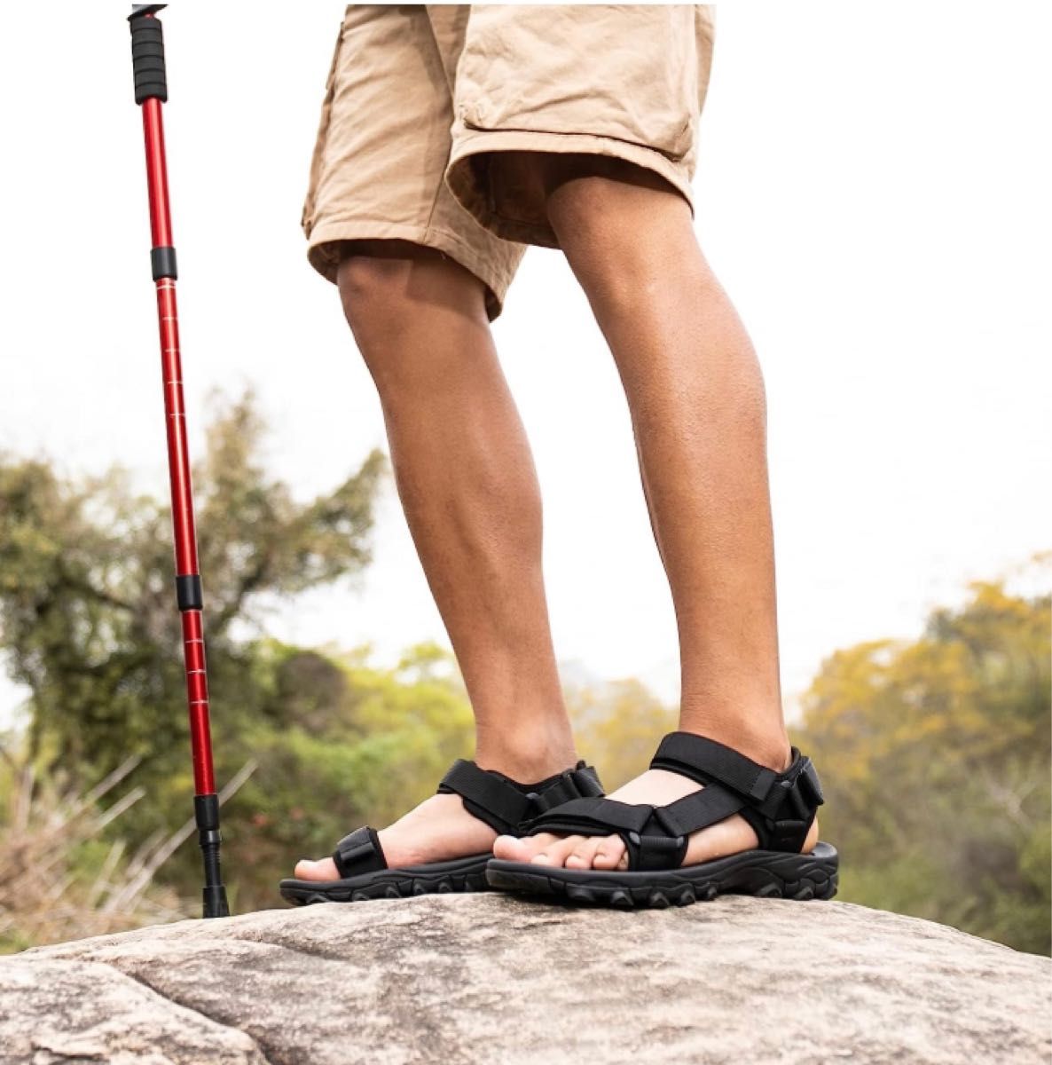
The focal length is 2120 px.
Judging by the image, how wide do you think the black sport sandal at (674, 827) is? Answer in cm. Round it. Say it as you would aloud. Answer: Thirteen centimetres.
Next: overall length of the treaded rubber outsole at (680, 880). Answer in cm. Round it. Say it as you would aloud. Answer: Twenty-five centimetres.
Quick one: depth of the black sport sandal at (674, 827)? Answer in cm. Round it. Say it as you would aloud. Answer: One hundred fifty-six centimetres.
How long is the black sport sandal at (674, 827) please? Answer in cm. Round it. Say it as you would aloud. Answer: Twenty-five centimetres.
